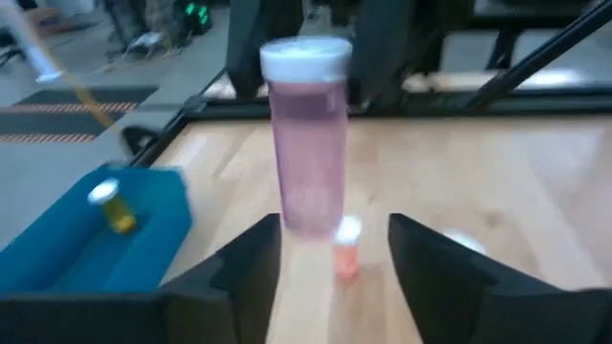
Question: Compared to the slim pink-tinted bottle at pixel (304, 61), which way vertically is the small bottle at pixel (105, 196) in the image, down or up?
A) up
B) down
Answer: B

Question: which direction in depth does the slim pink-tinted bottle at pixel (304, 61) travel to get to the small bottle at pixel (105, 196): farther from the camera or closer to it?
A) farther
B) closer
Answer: A

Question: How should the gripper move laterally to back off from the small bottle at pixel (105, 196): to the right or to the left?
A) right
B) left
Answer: A

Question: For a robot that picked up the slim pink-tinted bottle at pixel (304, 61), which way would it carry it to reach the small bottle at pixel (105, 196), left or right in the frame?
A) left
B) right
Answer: A

